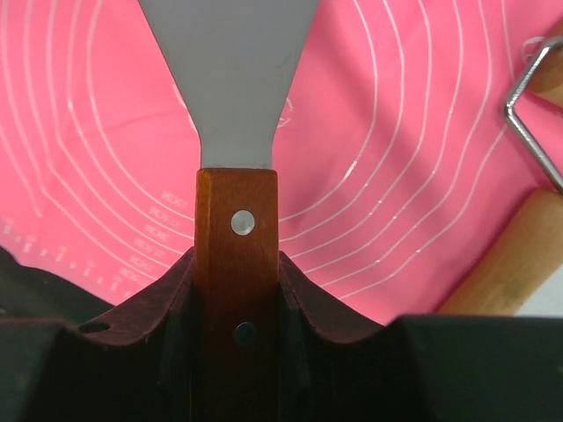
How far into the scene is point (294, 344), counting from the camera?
It's about 69 millimetres away.
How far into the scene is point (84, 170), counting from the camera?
It's about 204 millimetres away.
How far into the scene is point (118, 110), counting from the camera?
It's about 191 millimetres away.
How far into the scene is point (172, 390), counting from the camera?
It's about 71 millimetres away.
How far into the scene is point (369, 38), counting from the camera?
It's about 176 millimetres away.
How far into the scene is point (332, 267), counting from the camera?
It's about 223 millimetres away.
